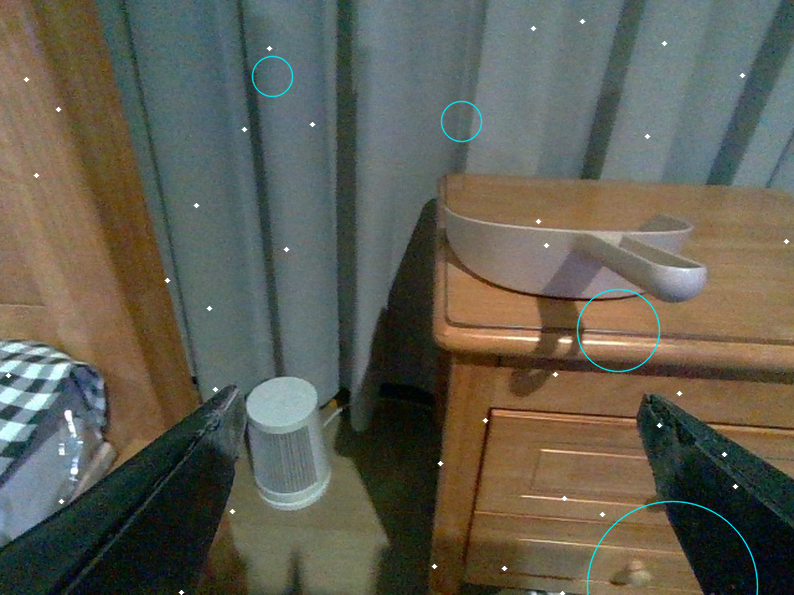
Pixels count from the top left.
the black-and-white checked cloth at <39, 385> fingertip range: 31.8 centimeters
